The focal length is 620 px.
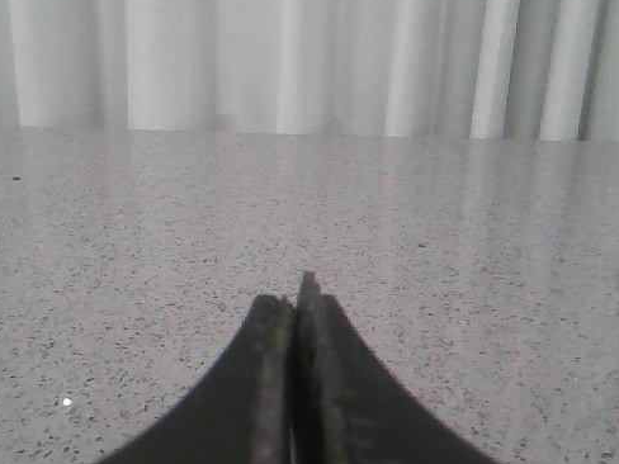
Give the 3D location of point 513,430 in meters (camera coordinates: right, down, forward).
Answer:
(0.081, 0.079, 0.258)

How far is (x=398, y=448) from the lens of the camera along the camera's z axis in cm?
7.1

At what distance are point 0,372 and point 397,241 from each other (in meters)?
0.26

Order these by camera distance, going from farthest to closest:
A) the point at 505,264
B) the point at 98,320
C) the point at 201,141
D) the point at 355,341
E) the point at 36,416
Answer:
the point at 201,141 > the point at 505,264 > the point at 98,320 > the point at 36,416 > the point at 355,341

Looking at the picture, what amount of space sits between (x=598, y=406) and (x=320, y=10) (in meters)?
0.55

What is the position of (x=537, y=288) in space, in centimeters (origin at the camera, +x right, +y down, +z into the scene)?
(13.5, 3.3, 37.7)

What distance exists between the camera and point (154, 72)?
27.72 inches

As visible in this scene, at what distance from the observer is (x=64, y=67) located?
71.4cm

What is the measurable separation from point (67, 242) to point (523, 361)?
0.957ft

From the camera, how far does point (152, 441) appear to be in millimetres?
70

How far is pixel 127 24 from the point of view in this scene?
0.69 metres

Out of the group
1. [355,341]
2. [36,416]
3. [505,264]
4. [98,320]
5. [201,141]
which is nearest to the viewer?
[355,341]

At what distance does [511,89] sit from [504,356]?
52.2 cm

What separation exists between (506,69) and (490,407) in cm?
55.0

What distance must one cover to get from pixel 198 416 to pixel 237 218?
39.6 cm

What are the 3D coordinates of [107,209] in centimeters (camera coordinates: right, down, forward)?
(-15.6, -1.7, 47.9)

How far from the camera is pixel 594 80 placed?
2.497 feet

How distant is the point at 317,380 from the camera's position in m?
0.09

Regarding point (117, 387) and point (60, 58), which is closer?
point (117, 387)

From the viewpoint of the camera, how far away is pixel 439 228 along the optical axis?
464mm

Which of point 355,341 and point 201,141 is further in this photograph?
point 201,141

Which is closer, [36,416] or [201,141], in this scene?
[36,416]

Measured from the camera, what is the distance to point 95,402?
263mm
